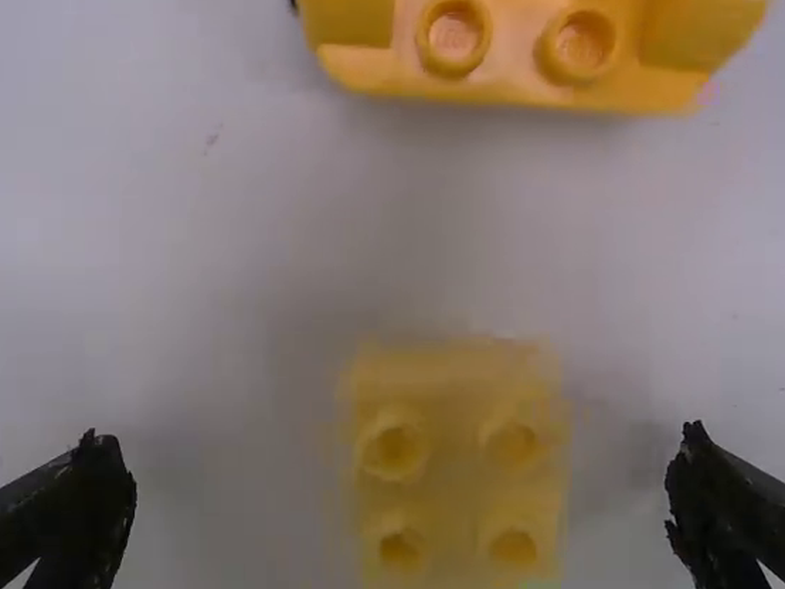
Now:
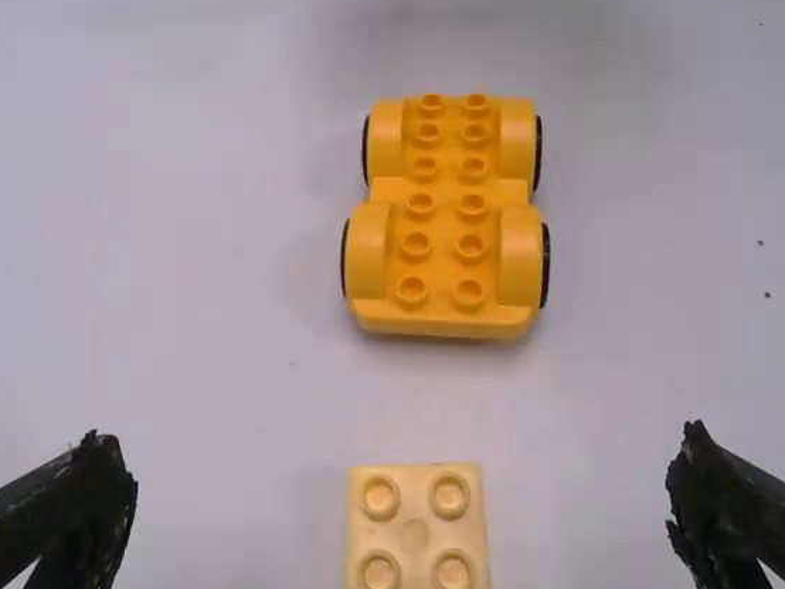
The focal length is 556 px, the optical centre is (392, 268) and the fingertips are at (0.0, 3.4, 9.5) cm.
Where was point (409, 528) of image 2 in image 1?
[446, 483]
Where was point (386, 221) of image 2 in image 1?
out of view
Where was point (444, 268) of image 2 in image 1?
out of view
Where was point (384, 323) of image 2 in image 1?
[391, 94]
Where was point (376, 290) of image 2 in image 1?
[370, 26]
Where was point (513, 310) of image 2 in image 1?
[669, 81]
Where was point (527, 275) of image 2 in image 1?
[724, 13]
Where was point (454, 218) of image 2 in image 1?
out of view
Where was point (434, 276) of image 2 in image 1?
out of view
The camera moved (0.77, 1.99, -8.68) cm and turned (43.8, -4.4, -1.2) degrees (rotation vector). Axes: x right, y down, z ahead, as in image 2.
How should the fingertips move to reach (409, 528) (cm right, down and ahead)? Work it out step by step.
Same point in image 1: (446, 483)
Lens distortion: small
With the camera's turn undone = (446, 483) rotated by (-43.8, 4.4, 1.2) degrees = (568, 1482)
Shift in y = 1482 − 528 = 954 px
Pixels from centre = 1482 − 268 = 1214 px
Depth = (focal length × move down − pixels from centre × move ahead) ÷ shift = (556 × 1.99 − 1214 × (-8.68)) ÷ 954 = (1106.44 − (-10537.52)) ÷ 954 = 11643.96 ÷ 954 = 12.2 cm
Right of the camera = (x − centre x) × depth ÷ focal length = (409 − 392) × 12.2 ÷ 556 = 0.4 cm
Down from the camera = (y − centre y) × depth ÷ focal length = (528 − 268) × 12.2 ÷ 556 = 5.7 cm
From the fingertips = (right, down, depth) − fingertips = (0.4, 5.7, 12.2) − (0.0, 3.4, 9.5) = (0.4, 2.3, 2.7) cm
If I closed now, would that point be between the fingertips? no
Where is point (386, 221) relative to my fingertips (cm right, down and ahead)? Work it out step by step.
Same point in image 1: out of view, so can't triangulate
Depth by eye ≈ 16.0 cm
Right of the camera = (x − centre x) × depth ÷ focal length = (386 − 392) × 16.0 ÷ 556 = -0.2 cm
Down from the camera = (y − centre y) × depth ÷ focal length = (221 − 268) × 16.0 ÷ 556 = -1.4 cm
From the fingertips = (right, down, depth) − fingertips = (-0.2, -1.4, 16.0) − (0.0, 3.4, 9.5) = (-0.2, -4.8, 6.5) cm
If I closed now, would that point be between the fingertips? no
